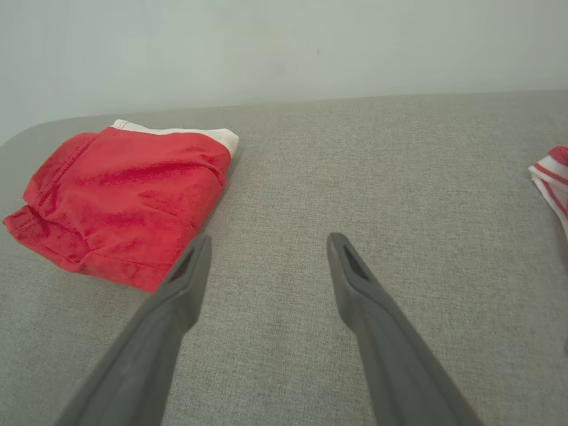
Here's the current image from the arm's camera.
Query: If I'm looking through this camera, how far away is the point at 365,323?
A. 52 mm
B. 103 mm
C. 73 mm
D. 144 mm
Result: C
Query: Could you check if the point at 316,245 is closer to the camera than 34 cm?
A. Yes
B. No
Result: A
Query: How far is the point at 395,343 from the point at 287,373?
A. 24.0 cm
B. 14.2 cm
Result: B
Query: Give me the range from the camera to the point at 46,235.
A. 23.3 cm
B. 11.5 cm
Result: A
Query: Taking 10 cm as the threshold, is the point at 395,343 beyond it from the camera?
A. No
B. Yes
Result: A
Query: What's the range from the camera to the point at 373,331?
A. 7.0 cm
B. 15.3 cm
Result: A
